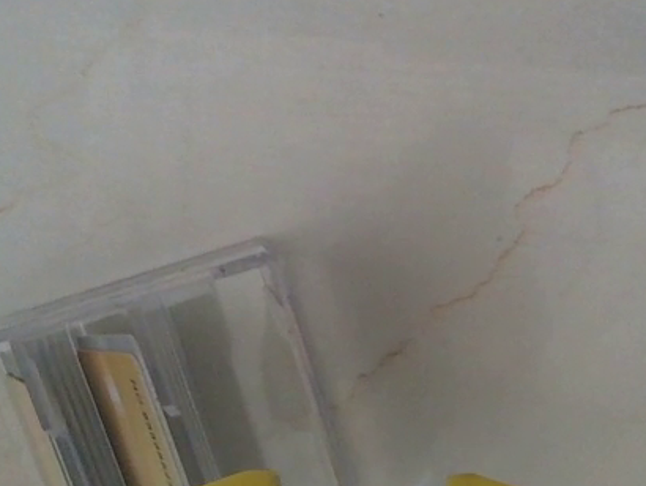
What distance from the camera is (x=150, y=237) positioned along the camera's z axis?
0.591 feet

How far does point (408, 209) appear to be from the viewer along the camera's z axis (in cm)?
16.4

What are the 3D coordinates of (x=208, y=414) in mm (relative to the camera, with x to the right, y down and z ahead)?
(-34, 51, 182)

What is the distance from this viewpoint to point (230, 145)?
0.565 ft

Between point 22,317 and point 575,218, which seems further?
point 22,317

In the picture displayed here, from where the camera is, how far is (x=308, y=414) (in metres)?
0.176

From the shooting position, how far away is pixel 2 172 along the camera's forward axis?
0.187m

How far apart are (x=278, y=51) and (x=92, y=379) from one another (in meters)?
0.098

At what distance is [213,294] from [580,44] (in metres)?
0.117

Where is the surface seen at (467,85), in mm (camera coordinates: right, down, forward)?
(37, -40, 158)

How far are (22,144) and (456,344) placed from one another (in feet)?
0.448

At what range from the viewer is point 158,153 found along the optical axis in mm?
177

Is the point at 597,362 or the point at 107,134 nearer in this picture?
the point at 597,362

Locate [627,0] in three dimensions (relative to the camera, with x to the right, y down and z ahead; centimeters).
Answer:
(7.4, -5.8, 14.8)

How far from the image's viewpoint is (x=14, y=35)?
0.181m

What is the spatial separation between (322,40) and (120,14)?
5.7cm

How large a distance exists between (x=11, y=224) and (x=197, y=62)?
0.075 m

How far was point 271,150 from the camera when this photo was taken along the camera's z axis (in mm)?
170

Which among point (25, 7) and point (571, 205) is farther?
point (25, 7)

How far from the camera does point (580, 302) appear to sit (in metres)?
0.158

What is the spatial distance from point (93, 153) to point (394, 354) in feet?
0.335
